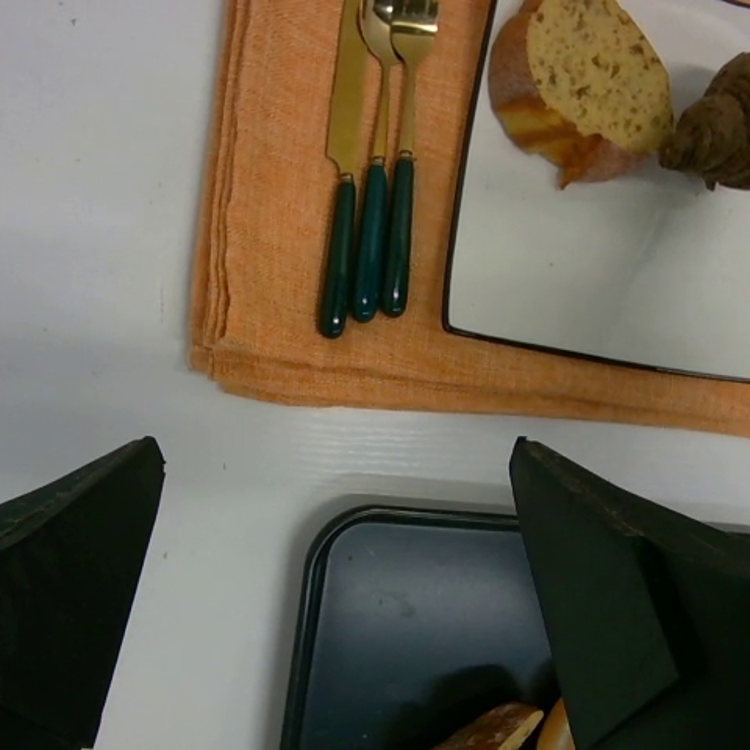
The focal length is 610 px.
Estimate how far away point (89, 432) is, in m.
0.318
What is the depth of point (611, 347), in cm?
35.3
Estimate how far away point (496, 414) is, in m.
0.364
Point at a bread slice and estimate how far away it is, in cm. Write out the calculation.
Pixel: (580, 97)
Edge pixels: (512, 138), (643, 33)
Apparent size = √((643 − 512)² + (138 − 33)²) = 168 px
Actual size ≈ 8.3 cm
Depth = focal length × actual size ÷ apparent size = 610 × 8.3 ÷ 168 = 30.1 cm
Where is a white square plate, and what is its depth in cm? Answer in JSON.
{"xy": [646, 269], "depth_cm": 35.7}
